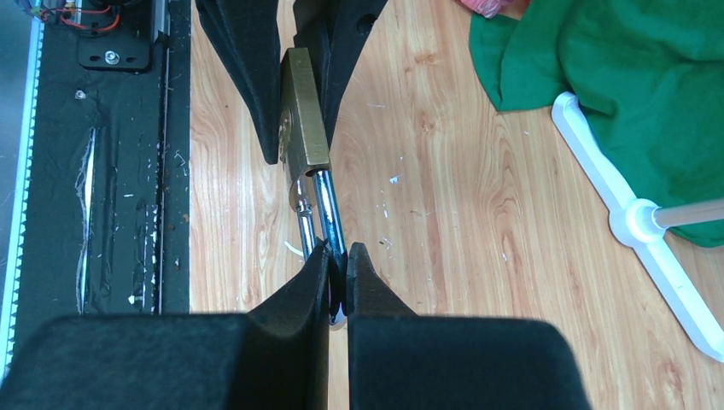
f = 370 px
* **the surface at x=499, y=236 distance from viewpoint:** 44 cm
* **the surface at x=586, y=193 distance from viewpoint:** 47 cm
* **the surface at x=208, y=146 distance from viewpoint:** 40 cm
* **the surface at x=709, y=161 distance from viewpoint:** 42 cm
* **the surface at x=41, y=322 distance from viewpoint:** 34 cm
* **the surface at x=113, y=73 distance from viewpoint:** 39 cm
